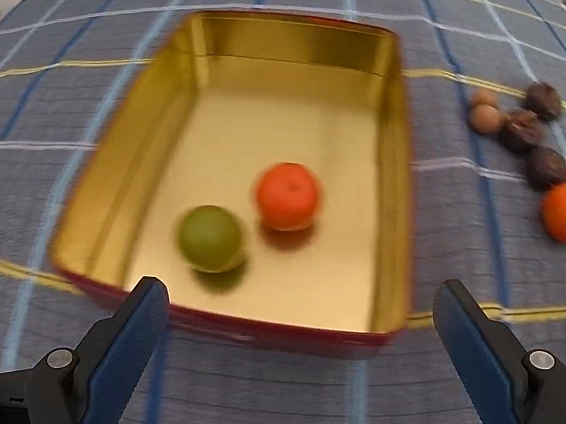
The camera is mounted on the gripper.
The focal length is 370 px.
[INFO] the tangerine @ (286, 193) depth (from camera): 202 millimeters
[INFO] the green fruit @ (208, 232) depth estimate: 184 millimeters
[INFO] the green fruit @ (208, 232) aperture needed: 35 millimeters
